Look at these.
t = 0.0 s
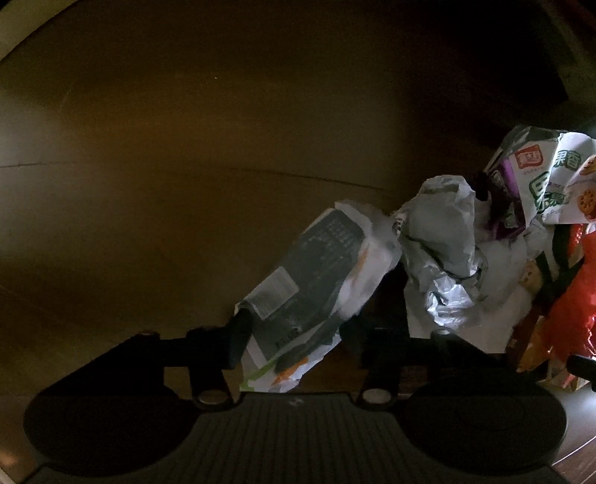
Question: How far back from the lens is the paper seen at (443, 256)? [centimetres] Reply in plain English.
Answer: Somewhere near 13.6 cm.

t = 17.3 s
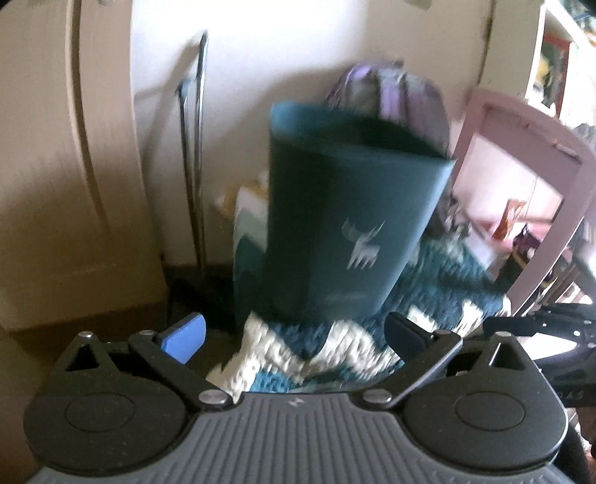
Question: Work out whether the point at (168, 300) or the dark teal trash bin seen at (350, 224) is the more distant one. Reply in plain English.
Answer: The point at (168, 300) is further away.

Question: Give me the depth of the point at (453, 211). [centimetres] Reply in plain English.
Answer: 64.9 cm from the camera.

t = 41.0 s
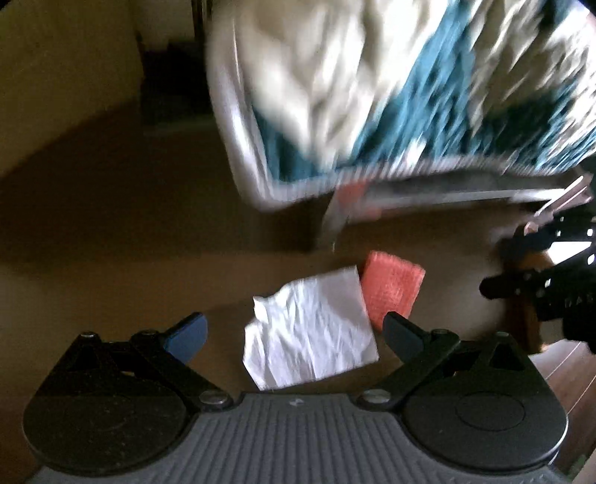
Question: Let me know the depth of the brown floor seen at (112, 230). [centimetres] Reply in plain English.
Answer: About 37.2 cm from the camera.

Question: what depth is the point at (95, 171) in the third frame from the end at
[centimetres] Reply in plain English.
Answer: Looks like 19.8 cm.

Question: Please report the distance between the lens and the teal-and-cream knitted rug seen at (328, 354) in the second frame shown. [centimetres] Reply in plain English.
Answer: Approximately 42.2 cm.

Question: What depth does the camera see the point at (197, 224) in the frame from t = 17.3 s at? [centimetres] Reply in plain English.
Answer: That's 73.8 cm.

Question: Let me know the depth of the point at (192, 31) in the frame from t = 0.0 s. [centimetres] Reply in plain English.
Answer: Approximately 21.0 cm.

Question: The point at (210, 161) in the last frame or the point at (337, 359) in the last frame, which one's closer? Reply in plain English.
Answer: The point at (337, 359) in the last frame is closer to the camera.

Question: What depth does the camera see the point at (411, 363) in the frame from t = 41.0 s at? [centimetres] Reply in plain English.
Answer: Estimated at 7.5 cm.

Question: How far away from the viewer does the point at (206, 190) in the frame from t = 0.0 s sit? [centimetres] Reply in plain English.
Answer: 19.9 cm or so.

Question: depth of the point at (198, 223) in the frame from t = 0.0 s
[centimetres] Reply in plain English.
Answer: Looks like 19.8 cm.

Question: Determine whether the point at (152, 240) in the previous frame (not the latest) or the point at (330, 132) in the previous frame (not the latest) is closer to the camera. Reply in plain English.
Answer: Going with the point at (330, 132) in the previous frame (not the latest).

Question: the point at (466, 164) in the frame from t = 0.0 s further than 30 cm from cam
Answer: Nope.

